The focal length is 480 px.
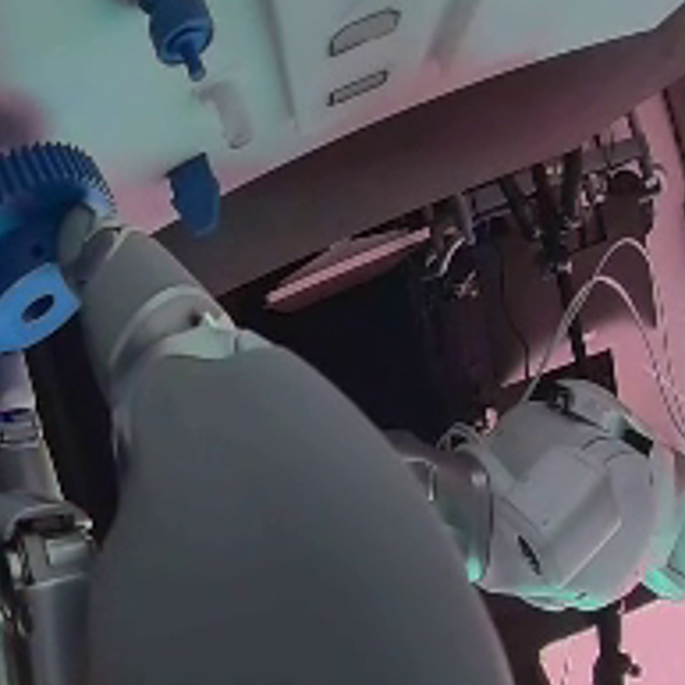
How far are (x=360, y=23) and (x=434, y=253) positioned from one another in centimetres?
144.6

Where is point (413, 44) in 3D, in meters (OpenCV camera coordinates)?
(0.030, -0.082, 0.165)

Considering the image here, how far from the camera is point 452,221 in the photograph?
1.37 m

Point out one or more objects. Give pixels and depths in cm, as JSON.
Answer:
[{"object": "blue peg", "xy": [168, 8], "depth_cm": 8.9}]

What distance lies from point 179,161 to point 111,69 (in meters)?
0.08

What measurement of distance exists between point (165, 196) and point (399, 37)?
0.12 metres

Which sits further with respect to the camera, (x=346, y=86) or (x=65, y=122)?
(x=346, y=86)

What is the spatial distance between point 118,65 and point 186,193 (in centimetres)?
7.9

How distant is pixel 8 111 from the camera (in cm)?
9.7

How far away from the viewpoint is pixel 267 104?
176mm

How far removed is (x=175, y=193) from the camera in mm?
190

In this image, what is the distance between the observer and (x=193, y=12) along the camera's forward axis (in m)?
0.09

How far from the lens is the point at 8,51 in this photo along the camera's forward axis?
0.08 m

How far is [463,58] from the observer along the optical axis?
194 mm

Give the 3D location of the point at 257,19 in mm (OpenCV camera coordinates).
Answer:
(-18, -71, 124)

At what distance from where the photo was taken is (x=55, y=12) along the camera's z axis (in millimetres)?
81
